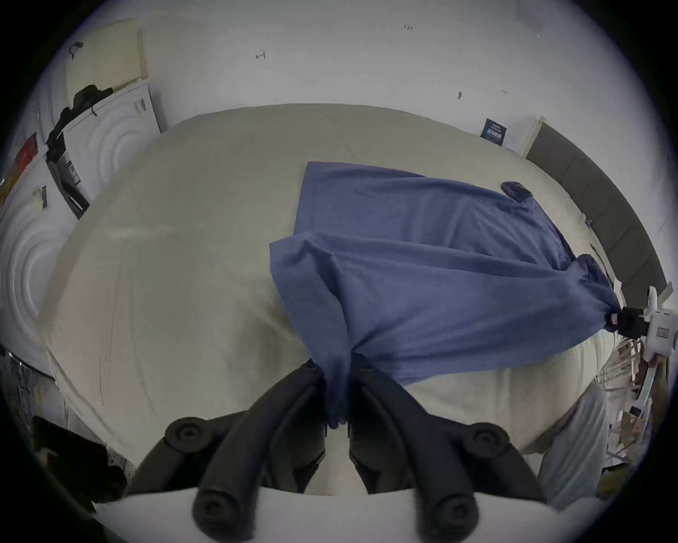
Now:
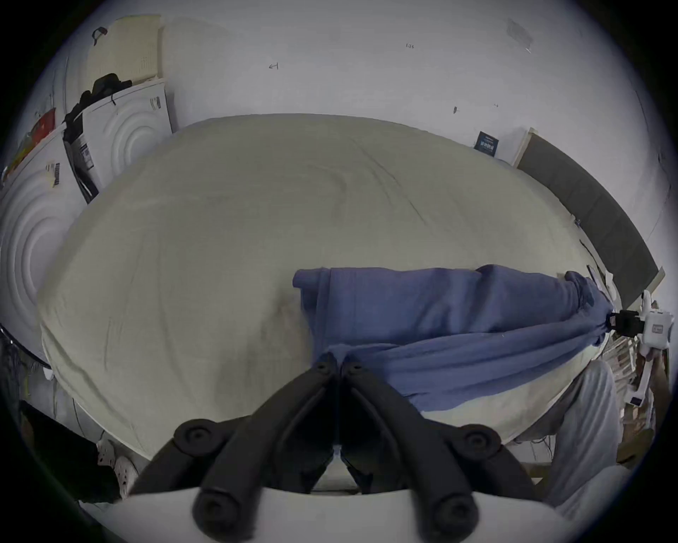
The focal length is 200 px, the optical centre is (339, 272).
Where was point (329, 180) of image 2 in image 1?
[303, 195]
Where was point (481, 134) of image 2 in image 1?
[488, 121]
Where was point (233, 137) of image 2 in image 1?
[214, 140]
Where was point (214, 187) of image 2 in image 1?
[183, 211]
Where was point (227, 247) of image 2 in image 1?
[189, 292]
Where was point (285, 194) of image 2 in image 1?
[250, 220]
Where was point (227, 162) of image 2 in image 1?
[200, 176]
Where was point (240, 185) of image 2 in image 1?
[207, 208]
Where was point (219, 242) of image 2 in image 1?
[183, 286]
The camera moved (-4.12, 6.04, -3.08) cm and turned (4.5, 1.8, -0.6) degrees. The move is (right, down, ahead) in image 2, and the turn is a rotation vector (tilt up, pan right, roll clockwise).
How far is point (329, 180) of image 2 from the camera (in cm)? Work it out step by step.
Match in image 1: (303, 195)
Lens distortion: too large to triangulate
Estimated depth ≈ 29.8 cm
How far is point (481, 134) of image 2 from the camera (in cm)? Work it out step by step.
Match in image 1: (488, 121)
Lens distortion: too large to triangulate
Estimated depth ≈ 82.9 cm
